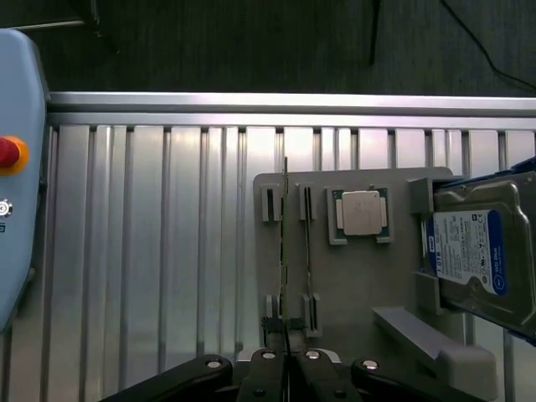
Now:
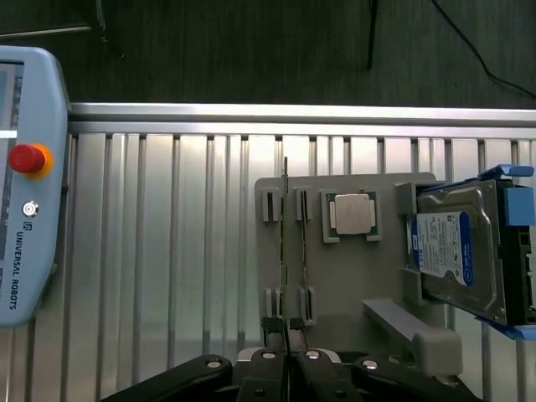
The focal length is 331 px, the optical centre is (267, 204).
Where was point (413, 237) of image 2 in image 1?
[429, 238]
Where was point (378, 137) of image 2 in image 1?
[388, 129]
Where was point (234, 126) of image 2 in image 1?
[231, 117]
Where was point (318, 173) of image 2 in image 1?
[323, 168]
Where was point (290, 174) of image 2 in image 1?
[291, 171]
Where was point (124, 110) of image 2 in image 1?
[110, 100]
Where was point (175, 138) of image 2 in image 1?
[166, 130]
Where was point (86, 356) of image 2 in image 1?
[68, 370]
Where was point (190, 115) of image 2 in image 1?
[182, 105]
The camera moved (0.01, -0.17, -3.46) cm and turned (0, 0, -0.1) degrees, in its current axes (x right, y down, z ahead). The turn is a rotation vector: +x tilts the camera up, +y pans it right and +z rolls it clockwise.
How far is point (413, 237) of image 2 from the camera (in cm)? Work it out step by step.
Match in image 1: (429, 238)
Lens distortion: small
With the camera's turn undone = (429, 238) rotated by (0, 0, 0.1) degrees = (429, 238)
Shift in x = 429 − 413 = 16 px
Pixels from centre = 429 − 267 = 162 px
Depth = (focal length × move right − pixels from centre × move ahead) / shift = (331 × 0.01 − 162 × (-3.46)) / 16 = (3.31 − (-560.52)) / 16 = 563.83 / 16 = 35.2 cm
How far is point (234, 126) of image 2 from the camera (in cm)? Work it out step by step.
Match in image 1: (231, 117)
Lens distortion: small
With the camera's turn undone = (231, 117) rotated by (0, 0, 0.1) degrees = (231, 117)
Shift in y = 117 − 126 = -9 px, too small to triangulate
Depth ≈ 38.6 cm
